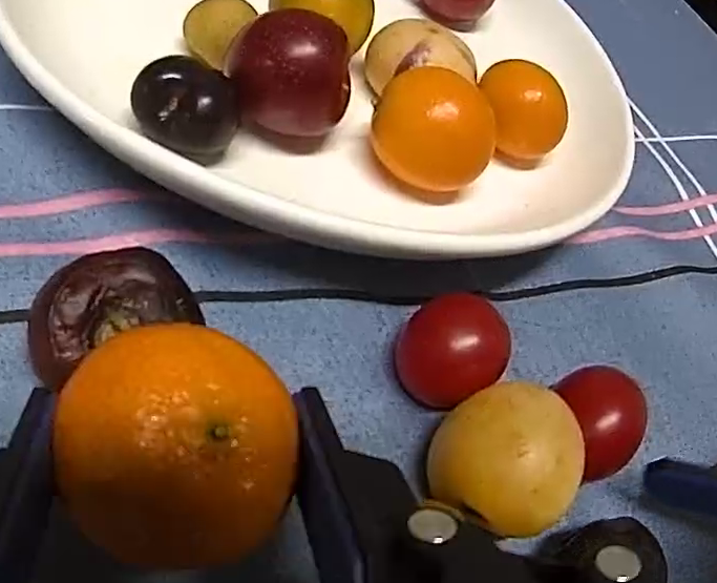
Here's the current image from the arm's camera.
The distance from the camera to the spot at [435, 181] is 7.6 in.
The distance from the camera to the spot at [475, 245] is 6.4 in.
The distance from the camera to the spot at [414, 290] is 7.5 in.
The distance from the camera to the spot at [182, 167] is 5.6 in.
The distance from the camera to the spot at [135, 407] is 3.7 in.
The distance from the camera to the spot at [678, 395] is 8.2 in.
